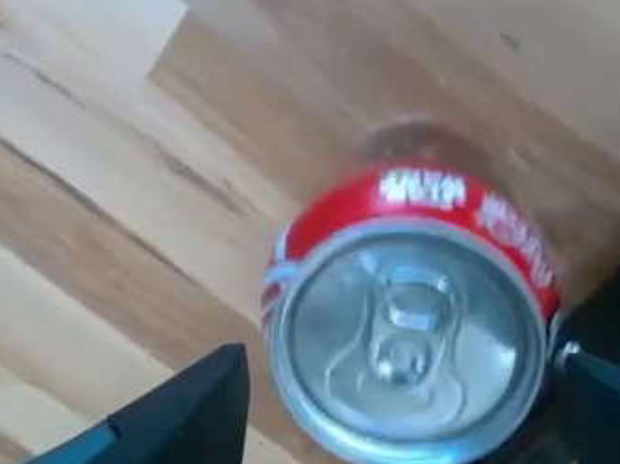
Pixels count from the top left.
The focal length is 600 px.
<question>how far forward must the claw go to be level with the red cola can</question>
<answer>0.9 centimeters</answer>
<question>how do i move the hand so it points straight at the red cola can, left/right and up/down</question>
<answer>0.1 centimeters to the left, 1.1 centimeters up</answer>
